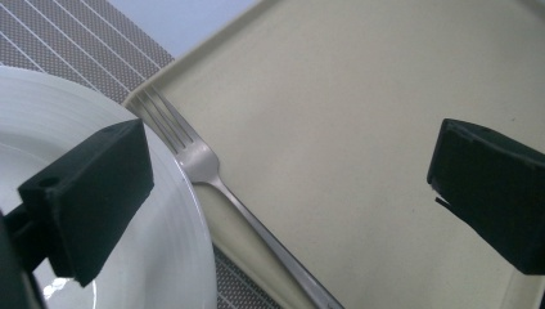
[request] distance camera pixel <10, 169>
Give it in inches. Number only.
[reply] 5.3
[request] Which of the two, pixel <221, 16> or pixel <113, 106>, is further from the camera?
[reply] pixel <221, 16>
[request] Which of these is closer to the viewer: pixel <315, 89> or pixel <26, 166>?
[reply] pixel <26, 166>
[request] Estimate the distance that separates pixel <315, 89> and pixel <221, 16>. Give it in inches. Number only.
[reply] 3.5
[request] How far off is pixel <142, 71> from whoever took this picture? Give it in inches. Number only.
[reply] 7.2
[request] Measure the straight-line distance from pixel <113, 106> to pixel <26, 166>. Give it in inches. Number only.
[reply] 2.0
